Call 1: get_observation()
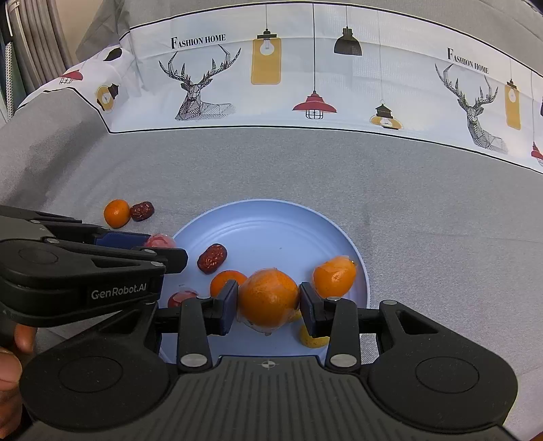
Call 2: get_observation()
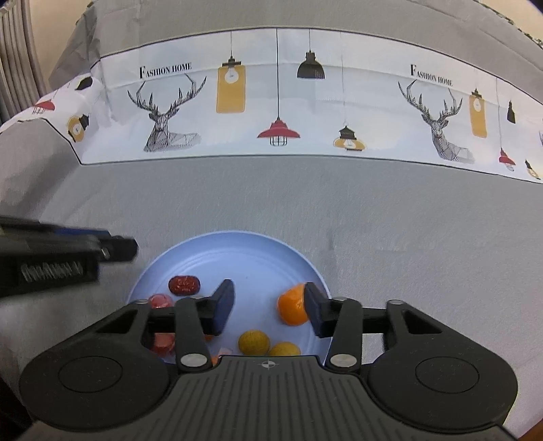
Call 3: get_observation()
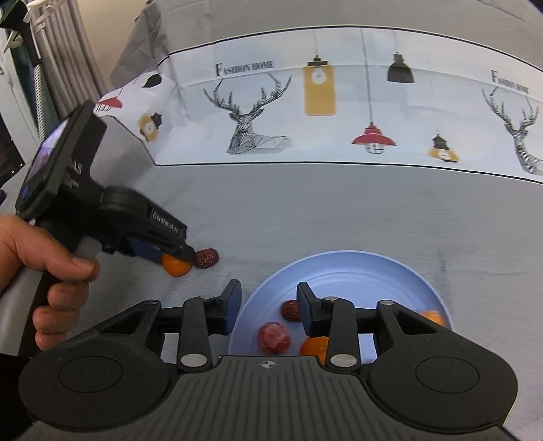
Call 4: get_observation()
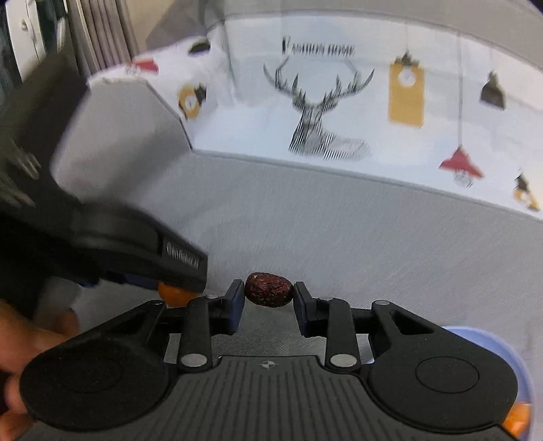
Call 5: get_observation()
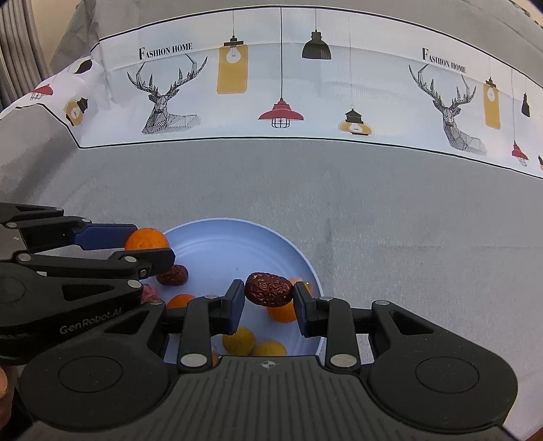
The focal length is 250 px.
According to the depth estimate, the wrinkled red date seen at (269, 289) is 137 mm from the camera.
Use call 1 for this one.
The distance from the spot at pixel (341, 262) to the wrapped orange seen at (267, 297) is 103 mm.
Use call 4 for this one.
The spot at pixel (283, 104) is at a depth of 413 mm.
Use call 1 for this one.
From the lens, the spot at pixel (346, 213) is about 290 mm away.
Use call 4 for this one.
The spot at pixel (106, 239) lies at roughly 81 mm from the camera.
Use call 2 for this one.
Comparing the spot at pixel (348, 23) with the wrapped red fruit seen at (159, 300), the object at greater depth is the spot at pixel (348, 23).
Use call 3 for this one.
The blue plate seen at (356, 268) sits 246 mm from the camera.
